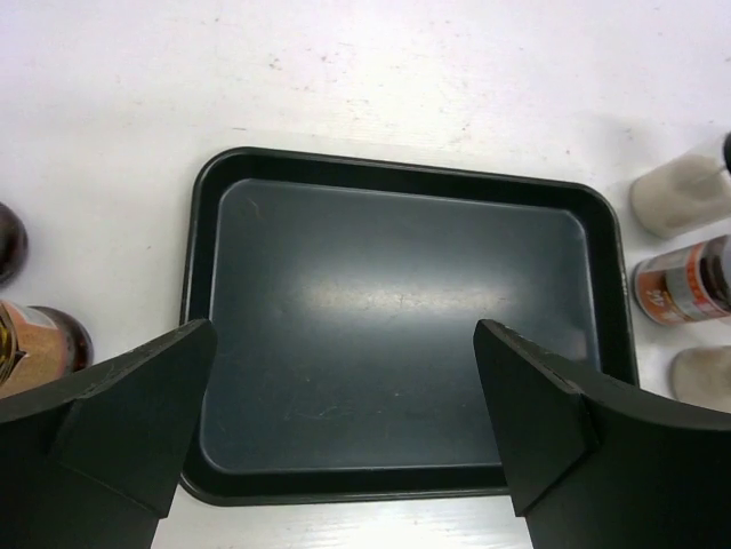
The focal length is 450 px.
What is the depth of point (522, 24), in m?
0.43
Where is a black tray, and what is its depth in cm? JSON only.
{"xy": [344, 275], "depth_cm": 34.0}
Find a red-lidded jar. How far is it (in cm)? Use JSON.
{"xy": [681, 285], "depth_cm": 34.2}
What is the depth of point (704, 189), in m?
0.34
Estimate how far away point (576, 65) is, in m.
0.43
